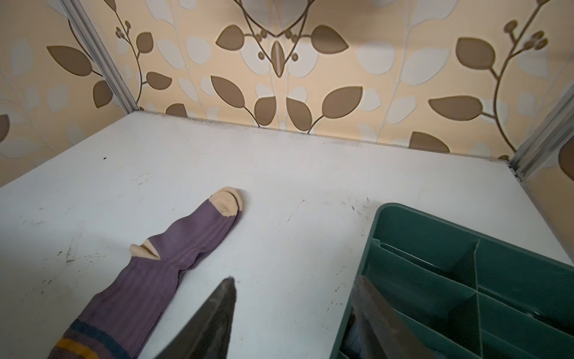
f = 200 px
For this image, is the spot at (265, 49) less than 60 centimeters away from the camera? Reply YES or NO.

YES

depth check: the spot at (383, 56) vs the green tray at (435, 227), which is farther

The spot at (383, 56) is more distant.

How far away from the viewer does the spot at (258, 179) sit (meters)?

0.452 meters.

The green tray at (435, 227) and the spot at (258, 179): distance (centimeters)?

About 33.0 centimeters apart.

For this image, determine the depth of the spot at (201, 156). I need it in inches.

The depth is 20.3 inches.

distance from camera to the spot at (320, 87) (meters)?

The depth is 0.513 meters.

